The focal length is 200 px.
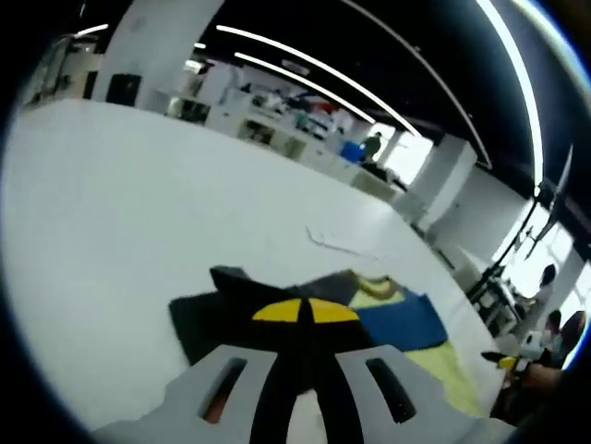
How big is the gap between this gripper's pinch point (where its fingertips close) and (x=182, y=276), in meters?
0.160

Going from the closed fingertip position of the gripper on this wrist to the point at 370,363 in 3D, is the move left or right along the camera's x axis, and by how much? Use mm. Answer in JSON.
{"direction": "right", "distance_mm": 27}

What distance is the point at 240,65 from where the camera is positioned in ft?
14.033

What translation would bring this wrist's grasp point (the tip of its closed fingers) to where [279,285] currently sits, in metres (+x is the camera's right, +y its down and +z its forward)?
(-0.031, 0.045, 0.139)

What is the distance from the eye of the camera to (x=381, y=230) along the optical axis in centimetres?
68.3

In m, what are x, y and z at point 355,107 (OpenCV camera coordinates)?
(1.659, -3.518, 5.472)

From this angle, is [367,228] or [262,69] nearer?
[367,228]

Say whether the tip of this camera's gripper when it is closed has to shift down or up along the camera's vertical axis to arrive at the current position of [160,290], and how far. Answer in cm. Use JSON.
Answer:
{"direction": "down", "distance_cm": 3.0}

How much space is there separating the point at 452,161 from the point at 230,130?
4242 millimetres

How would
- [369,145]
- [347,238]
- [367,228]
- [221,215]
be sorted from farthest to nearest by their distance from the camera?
1. [369,145]
2. [367,228]
3. [347,238]
4. [221,215]

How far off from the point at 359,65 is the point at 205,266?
5.015m

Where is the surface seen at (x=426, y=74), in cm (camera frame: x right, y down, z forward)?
(219.3, -254.7, 227.9)

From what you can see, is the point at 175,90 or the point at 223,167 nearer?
the point at 223,167

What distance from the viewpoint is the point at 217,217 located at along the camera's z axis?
0.319m

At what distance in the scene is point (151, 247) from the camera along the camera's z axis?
0.648 feet

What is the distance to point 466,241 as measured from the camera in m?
3.242

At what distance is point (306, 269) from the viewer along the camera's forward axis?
0.320 metres

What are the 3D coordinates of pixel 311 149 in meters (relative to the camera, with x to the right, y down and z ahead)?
(0.095, -0.791, 2.202)

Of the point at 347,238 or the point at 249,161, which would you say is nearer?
the point at 347,238

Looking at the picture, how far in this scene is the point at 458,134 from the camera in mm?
3170

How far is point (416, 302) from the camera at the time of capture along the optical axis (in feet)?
1.199

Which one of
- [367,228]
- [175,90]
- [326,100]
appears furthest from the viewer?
[326,100]

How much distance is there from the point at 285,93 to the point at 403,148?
388.6 centimetres

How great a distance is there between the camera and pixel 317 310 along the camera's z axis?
9.5cm

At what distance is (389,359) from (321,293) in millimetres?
239

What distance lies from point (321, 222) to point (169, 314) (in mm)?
404

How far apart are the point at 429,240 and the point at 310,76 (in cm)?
541.2
